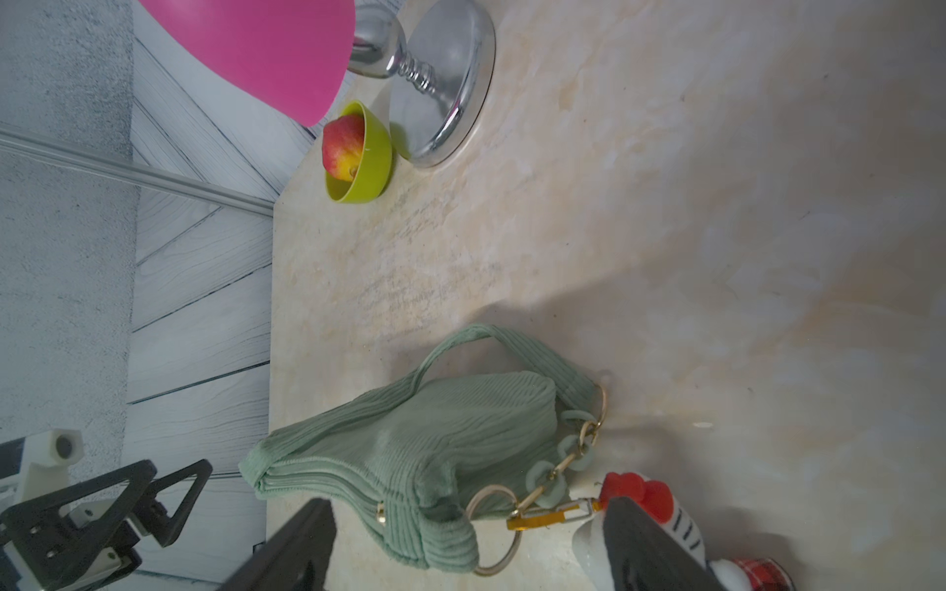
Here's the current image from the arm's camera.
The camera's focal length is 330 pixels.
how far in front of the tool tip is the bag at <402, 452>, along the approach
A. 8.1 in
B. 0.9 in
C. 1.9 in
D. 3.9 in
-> C
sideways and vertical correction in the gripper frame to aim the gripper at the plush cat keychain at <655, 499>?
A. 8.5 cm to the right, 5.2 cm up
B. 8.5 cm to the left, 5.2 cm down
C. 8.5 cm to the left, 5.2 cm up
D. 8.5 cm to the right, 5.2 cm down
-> D
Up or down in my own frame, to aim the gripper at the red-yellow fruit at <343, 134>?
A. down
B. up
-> B
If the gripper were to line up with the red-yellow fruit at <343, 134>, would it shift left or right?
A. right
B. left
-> B
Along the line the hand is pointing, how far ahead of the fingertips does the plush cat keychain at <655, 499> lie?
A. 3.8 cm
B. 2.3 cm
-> A
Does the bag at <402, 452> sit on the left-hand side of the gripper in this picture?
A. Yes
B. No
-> A
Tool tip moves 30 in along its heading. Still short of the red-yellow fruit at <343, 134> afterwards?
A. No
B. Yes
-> A
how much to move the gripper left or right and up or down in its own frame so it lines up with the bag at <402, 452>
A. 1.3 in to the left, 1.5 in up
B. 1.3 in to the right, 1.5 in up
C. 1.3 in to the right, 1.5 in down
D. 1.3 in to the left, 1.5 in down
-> D
